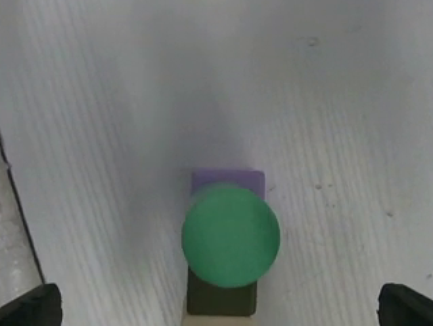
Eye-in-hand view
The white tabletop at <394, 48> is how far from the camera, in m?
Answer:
0.247 m
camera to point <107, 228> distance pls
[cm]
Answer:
24.1 cm
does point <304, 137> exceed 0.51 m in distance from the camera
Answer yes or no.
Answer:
no
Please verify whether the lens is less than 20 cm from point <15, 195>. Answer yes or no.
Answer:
no
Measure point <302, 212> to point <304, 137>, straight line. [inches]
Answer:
1.3 in
